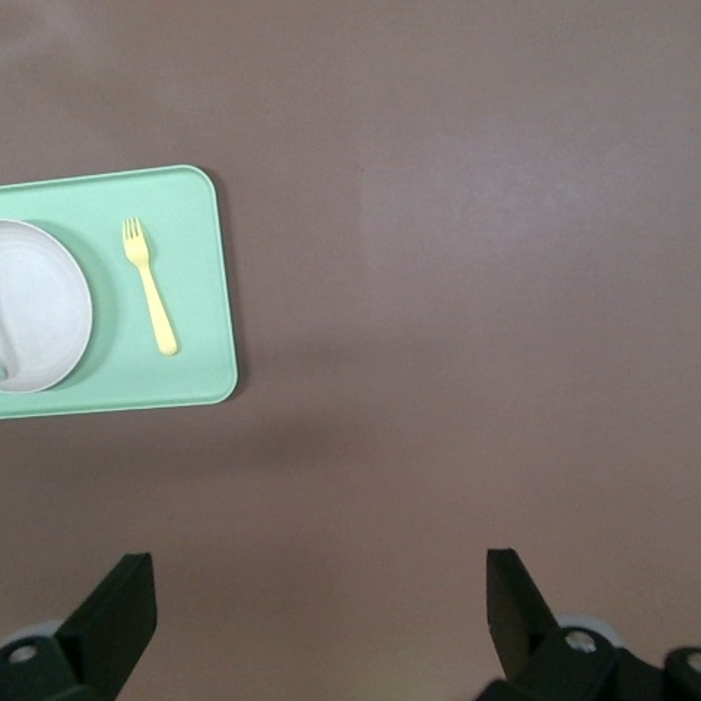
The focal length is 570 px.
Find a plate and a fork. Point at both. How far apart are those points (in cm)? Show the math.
Plate: at (38, 300), depth ≈ 65.0 cm
Fork: at (132, 232), depth ≈ 62.9 cm
Gap across the image ≈ 13.8 cm
Depth gap = 65.0 − 62.9 = 2.1 cm
Straight-line distance = √(gap across the image² + depth gap²) = √(13.8² + 2.1²) = 14.0 cm
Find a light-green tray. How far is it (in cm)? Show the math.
Location: (123, 373)
Edges: (53, 181), (79, 411)
Span in pixels = √((79 − 53)² + (411 − 181)²) = 231 px
Real span ≈ 26.6 cm
Depth = focal length × real span ÷ span in pixels = 570 × 26.6 ÷ 231 = 65.6 cm
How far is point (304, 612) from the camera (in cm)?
69.0
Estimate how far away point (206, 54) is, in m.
0.595
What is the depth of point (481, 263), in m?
0.607
